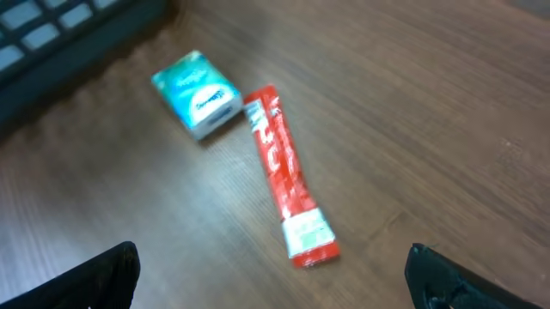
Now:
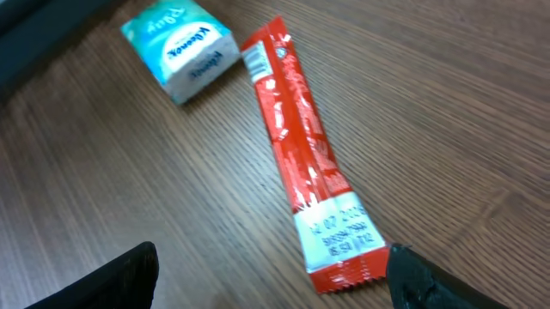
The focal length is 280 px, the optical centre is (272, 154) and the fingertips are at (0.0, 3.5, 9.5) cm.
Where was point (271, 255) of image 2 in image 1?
[265, 246]
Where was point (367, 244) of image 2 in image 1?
[325, 239]
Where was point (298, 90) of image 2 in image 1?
[286, 140]
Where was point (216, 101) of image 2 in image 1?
[224, 141]
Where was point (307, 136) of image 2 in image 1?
[291, 172]
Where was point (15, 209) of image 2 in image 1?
[64, 209]
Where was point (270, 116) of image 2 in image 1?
[266, 156]
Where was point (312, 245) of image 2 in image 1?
[293, 240]
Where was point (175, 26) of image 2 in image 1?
[200, 84]
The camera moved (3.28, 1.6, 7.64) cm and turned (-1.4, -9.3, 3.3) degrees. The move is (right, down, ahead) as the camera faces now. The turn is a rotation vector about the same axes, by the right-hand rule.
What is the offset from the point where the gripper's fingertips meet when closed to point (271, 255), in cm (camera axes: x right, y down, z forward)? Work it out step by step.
Same point in image 1: (265, 246)
Lens distortion: small
Corrected for the turn = (265, 246) rotated by (1.4, 9.3, -3.3) degrees = (316, 238)
Disparity in x = 316 − 271 = 45 px
Pixels from centre = 316 − 272 = 44 px
Depth = (focal length × move right − pixels from centre × move ahead) / disparity = (280 × 3.28 − 44 × 7.64) / 45 = (918.4 − 336.16) / 45 = 582.24 / 45 = 12.9 cm
Right of the camera = (x − centre x) × depth / focal length = (271 − 272) × 12.9 / 280 = 0.0 cm
Down from the camera = (y − centre y) × depth / focal length = (255 − 154) × 12.9 / 280 = 4.7 cm
From the fingertips = (right, down, depth) − fingertips = (0.0, 4.7, 12.9) − (0.0, 3.5, 9.5) = (0.0, 1.2, 3.4) cm
Between the fingers? no
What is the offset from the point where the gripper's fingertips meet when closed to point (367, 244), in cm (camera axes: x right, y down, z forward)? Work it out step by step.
Same point in image 1: (325, 239)
Lens distortion: small
Corrected for the turn = (325, 239) rotated by (1.4, 9.3, -3.3) degrees = (378, 231)
Disparity in y = 231 − 244 = -13 px
Pixels from centre = 231 − 154 = 77 px
Depth = (focal length × move down − pixels from centre × move ahead) / disparity = (280 × 1.6 − 77 × 7.64) / (-13) = (448 − 588.28) / (-13) = -140.28 / (-13) = 10.8 cm
Right of the camera = (x − centre x) × depth / focal length = (367 − 272) × 10.8 / 280 = 3.7 cm
Down from the camera = (y − centre y) × depth / focal length = (244 − 154) × 10.8 / 280 = 3.5 cm
From the fingertips = (right, down, depth) − fingertips = (3.7, 3.5, 10.8) − (0.0, 3.5, 9.5) = (3.7, 0.0, 1.3) cm
Between the fingers? maybe
